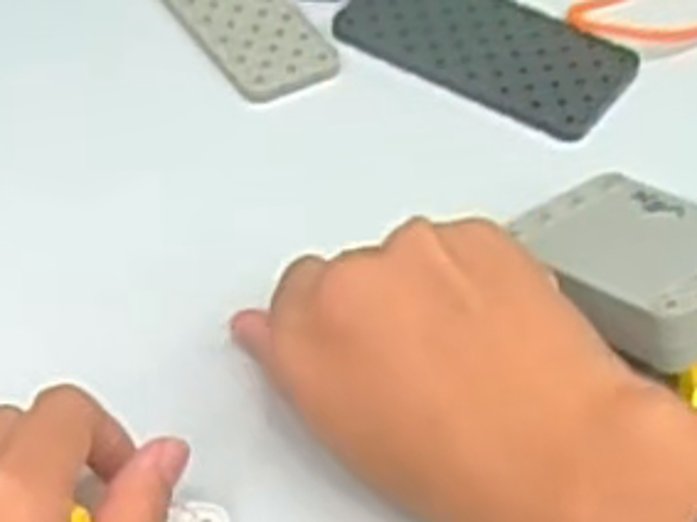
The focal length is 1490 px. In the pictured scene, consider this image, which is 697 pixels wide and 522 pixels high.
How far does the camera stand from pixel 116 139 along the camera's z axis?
0.496 metres

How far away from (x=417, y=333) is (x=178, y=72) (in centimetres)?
18.2

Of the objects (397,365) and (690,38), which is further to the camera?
(690,38)

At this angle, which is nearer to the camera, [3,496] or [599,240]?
[3,496]

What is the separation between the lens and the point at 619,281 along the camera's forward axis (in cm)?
41.1

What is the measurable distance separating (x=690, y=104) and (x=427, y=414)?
0.665ft

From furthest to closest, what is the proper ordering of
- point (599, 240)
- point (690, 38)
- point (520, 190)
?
point (690, 38) > point (520, 190) > point (599, 240)

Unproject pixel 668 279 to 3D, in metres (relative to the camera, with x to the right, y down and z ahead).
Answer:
(0.086, 0.005, 0.410)

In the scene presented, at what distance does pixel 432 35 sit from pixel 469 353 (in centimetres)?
19.4

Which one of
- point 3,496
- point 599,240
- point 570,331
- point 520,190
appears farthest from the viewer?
point 520,190

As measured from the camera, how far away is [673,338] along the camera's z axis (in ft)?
1.329

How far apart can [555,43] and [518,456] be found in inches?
8.57

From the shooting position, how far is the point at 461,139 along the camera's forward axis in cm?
50.2

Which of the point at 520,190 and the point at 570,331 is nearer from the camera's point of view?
the point at 570,331

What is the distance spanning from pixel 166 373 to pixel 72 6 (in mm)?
159

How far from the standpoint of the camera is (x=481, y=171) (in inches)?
19.50

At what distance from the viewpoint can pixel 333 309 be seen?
0.381m

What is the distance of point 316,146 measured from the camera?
500 millimetres

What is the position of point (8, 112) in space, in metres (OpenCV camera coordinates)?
(-0.114, -0.050, 0.498)

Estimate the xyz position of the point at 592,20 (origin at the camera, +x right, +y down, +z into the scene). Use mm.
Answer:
(86, -84, 542)

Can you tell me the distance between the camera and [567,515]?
1.129 feet

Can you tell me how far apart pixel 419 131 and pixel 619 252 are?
0.104 metres

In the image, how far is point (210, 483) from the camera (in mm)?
409
